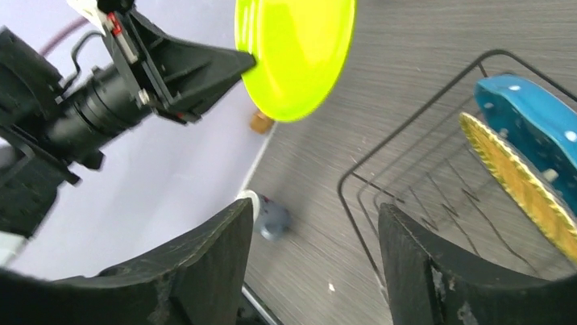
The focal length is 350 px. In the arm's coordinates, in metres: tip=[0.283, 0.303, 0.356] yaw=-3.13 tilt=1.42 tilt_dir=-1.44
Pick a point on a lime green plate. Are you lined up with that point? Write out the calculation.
Lime green plate: at (296, 10)
Going straight down, the gripper lands at: (512, 300)
Offset right in the image ≈ -0.039 m
Offset up in the image ≈ 0.185 m
Image right, in the arm's axes = (cos(yaw), sin(yaw)) = (cos(-3.13), sin(-3.13)) = (-1.000, -0.012)
Image up, in the arm's axes = (-sin(yaw), cos(yaw)) = (0.012, -1.000)
Move = offset right · image right + offset up · image up = -0.039 · (-1.000, -0.012) + 0.185 · (0.012, -1.000) = (0.041, -0.185) m
Goal = tip + move = (0.283, 0.303) + (0.041, -0.185) = (0.324, 0.118) m
Distance to move = √(0.041² + (-0.185)²) = 0.189 m
Lined up (within 0.02 m)? 0.189 ≥ 0.02, so no
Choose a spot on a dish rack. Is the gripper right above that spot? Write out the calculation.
Dish rack: at (421, 172)
Going straight down, the gripper lands at: (512, 300)
Offset right in the image ≈ -0.076 m
Offset up in the image ≈ 0.182 m
Image right, in the arm's axes = (cos(yaw), sin(yaw)) = (cos(-3.13), sin(-3.13)) = (-1.000, -0.012)
Image up, in the arm's axes = (-sin(yaw), cos(yaw)) = (0.012, -1.000)
Move = offset right · image right + offset up · image up = -0.076 · (-1.000, -0.012) + 0.182 · (0.012, -1.000) = (0.078, -0.181) m
Goal = tip + move = (0.283, 0.303) + (0.078, -0.181) = (0.361, 0.122) m
Distance to move = √(0.078² + (-0.181)²) = 0.197 m
Lined up (within 0.02 m)? 0.197 ≥ 0.02, so no
